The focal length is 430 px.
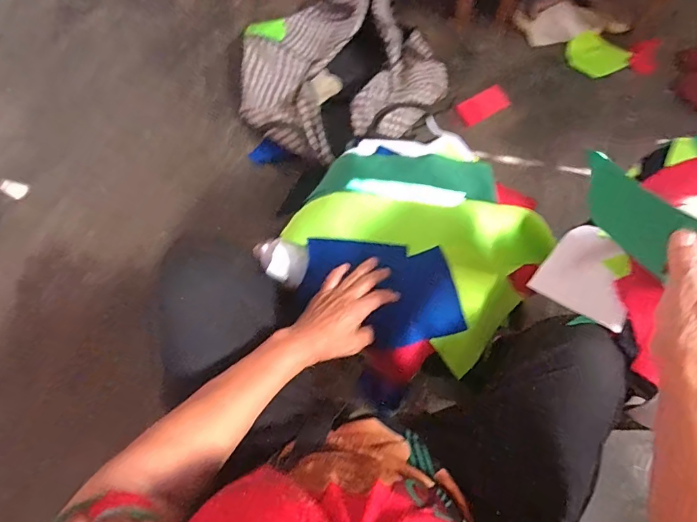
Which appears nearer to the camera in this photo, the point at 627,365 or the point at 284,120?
the point at 627,365

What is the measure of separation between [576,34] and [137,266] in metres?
1.262

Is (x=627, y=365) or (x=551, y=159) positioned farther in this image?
(x=551, y=159)

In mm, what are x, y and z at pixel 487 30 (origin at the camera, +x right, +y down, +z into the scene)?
(373, -618, 1094)

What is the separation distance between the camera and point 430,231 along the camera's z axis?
0.612 m

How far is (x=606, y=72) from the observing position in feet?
3.516

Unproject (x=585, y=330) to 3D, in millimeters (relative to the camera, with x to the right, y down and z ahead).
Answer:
(281, 82, 494)

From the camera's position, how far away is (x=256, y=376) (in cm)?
47.1

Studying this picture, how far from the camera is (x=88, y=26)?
1.192 m

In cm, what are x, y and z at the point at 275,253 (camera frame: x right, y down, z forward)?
(-11.0, -1.2, 67.4)

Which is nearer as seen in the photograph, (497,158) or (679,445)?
(679,445)

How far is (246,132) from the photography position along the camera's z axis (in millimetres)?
1062

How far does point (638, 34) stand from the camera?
3.562 feet

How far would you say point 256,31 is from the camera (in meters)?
1.045

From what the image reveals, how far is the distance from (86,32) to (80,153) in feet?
1.218

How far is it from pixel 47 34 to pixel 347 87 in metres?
0.827

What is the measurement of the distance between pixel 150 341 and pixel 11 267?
1.148ft

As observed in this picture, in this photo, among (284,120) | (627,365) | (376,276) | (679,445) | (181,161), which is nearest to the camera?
(679,445)

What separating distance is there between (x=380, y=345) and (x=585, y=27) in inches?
41.38

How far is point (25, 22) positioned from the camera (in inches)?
46.74

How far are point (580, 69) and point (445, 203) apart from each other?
796 millimetres

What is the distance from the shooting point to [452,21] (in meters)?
1.083

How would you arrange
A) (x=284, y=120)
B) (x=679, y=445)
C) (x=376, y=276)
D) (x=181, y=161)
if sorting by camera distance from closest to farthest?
(x=679, y=445) < (x=376, y=276) < (x=284, y=120) < (x=181, y=161)
